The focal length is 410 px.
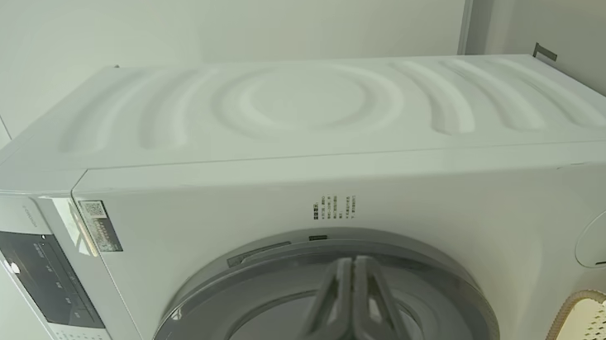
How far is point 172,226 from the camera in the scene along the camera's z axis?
0.369 metres

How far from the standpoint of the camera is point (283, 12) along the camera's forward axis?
0.861 metres

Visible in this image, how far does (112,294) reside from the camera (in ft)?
1.356

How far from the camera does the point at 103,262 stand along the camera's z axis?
0.392 m

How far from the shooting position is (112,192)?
13.99 inches

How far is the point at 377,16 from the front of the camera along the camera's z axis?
85.4 centimetres

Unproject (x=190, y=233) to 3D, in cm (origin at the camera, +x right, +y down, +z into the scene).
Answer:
(-9.7, 5.7, 37.2)

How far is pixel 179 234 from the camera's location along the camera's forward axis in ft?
1.221

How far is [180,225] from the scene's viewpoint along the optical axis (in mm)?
368

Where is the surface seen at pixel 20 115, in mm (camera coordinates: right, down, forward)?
(-593, -110, 959)

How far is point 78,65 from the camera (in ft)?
2.997

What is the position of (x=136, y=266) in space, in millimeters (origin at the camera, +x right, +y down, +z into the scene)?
(-152, 91, 393)

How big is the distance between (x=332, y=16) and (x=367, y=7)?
2.82 inches
